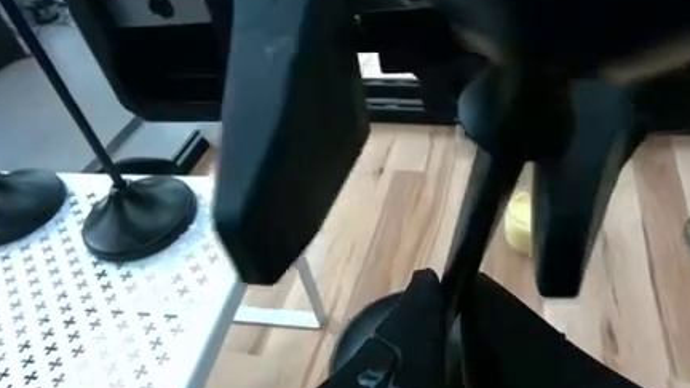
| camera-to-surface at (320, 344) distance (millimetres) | 433 |
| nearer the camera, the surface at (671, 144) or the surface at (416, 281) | surface at (416, 281) |
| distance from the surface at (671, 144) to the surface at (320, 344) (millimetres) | 430 |
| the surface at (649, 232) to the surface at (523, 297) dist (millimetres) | 142 |
